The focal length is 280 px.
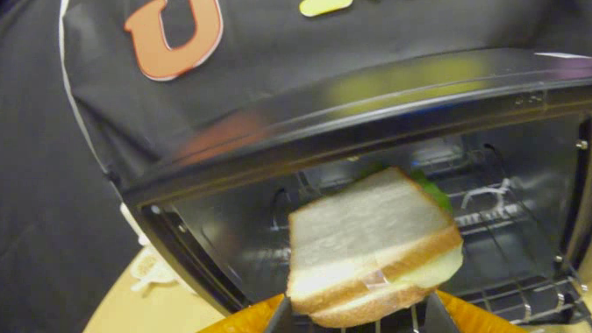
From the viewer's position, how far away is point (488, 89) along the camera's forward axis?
3.15 inches

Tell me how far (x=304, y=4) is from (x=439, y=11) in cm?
27.0

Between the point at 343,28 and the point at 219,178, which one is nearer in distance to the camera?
the point at 219,178

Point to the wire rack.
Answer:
(522, 296)

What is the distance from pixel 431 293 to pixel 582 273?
12.7 centimetres

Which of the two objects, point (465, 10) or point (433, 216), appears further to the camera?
point (465, 10)

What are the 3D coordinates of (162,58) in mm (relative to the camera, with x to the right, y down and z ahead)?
(-342, -302, 582)

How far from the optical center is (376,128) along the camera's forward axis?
0.307 ft

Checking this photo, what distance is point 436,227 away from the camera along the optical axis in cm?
13.3

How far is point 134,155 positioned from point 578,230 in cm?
84.4

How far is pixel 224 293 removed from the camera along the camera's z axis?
176mm

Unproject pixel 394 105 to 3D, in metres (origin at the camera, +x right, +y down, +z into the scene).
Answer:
(0.033, -0.025, 0.093)

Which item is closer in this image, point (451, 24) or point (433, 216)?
point (433, 216)

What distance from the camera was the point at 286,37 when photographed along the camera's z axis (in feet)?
1.707

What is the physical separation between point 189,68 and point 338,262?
1.986 ft

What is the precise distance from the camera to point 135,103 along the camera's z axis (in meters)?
0.626

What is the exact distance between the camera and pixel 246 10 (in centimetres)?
51.7

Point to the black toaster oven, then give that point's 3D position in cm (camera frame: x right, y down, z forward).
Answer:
(408, 107), at (3.7, -2.4, 8.9)

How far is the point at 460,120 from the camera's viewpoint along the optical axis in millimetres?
85
